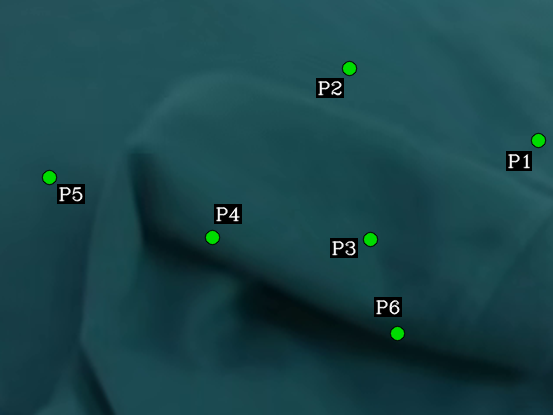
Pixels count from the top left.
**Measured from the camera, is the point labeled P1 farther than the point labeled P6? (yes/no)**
Yes

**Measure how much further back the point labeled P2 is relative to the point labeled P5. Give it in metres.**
0.069

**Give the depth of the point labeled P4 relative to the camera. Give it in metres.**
0.294

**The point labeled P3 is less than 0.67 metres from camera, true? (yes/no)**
Yes

